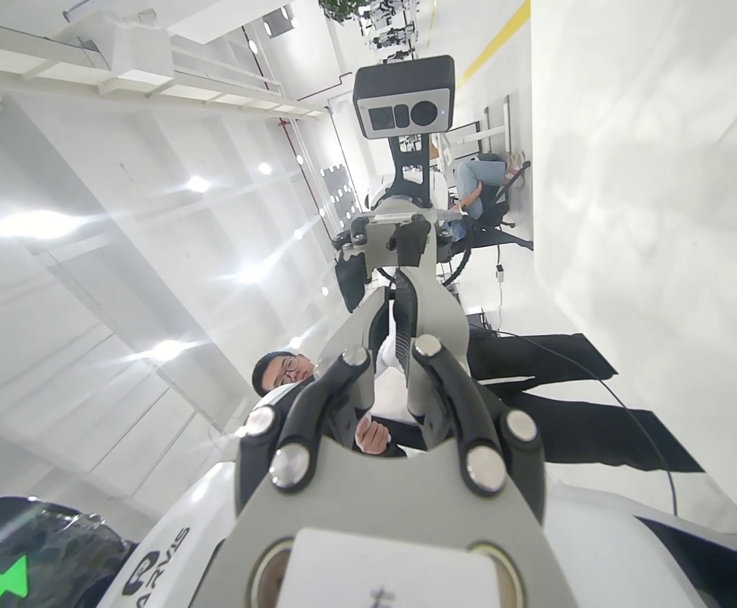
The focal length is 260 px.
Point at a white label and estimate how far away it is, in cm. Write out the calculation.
Position in the image: (334, 569)
Endpoints: (287, 568), (494, 568)
Size in the image = 494 - 287 = 207 px
Actual size ≈ 3.8 cm
Distance from the camera = focal length * actual size / size in the image = 260 * 3.8 / 207 = 4.8 cm
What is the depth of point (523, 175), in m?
2.209
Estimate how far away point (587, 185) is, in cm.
29.8
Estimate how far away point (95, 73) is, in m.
3.465
